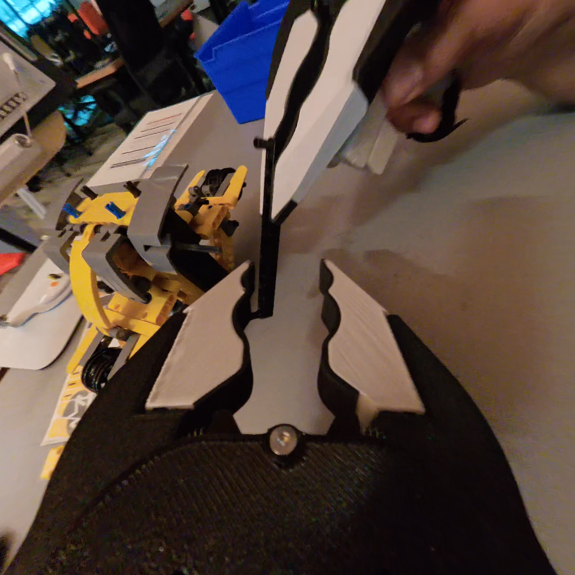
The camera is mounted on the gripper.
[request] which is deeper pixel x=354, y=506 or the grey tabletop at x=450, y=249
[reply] grey tabletop at x=450, y=249
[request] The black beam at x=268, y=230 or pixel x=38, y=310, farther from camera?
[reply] pixel x=38, y=310
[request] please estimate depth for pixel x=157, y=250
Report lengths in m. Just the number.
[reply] 0.121
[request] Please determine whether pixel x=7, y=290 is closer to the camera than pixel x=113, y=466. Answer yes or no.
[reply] No.
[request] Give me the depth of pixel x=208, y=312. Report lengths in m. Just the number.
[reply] 0.094
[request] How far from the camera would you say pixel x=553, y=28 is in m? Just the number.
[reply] 0.129
